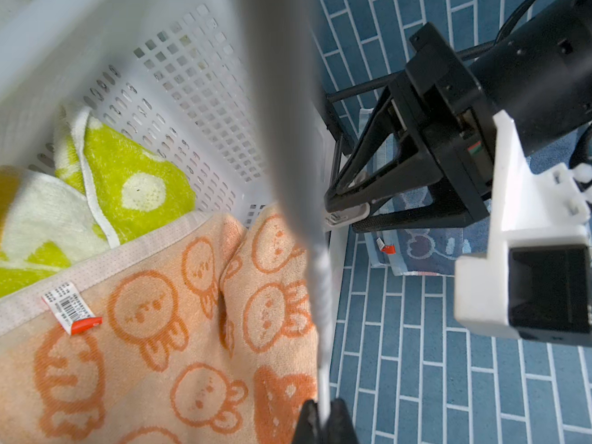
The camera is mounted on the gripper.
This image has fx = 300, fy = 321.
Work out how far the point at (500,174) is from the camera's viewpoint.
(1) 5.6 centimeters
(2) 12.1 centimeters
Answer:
2
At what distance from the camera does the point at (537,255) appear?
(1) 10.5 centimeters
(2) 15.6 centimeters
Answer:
1
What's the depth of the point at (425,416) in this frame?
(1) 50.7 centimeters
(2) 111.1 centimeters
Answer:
1
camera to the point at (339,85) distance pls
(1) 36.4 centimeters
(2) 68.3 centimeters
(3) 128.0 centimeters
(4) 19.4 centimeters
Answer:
2
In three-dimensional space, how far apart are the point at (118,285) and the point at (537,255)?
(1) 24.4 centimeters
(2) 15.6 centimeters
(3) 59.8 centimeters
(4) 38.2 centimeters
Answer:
1
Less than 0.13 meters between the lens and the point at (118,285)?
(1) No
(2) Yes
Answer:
1
